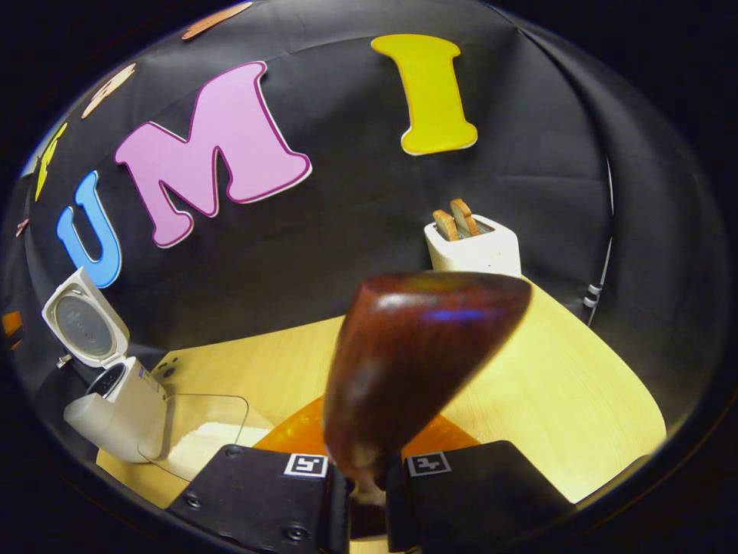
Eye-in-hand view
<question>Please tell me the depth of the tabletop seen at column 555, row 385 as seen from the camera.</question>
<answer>It's 0.209 metres away.</answer>
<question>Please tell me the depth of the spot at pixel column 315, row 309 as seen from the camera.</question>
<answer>It's 0.554 metres away.</answer>
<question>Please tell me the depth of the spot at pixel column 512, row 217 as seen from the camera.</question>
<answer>It's 0.443 metres away.</answer>
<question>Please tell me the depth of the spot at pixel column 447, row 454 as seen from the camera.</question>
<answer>It's 0.063 metres away.</answer>
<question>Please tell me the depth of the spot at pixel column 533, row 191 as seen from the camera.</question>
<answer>It's 0.397 metres away.</answer>
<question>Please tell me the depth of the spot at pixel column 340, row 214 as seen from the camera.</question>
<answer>It's 0.428 metres away.</answer>
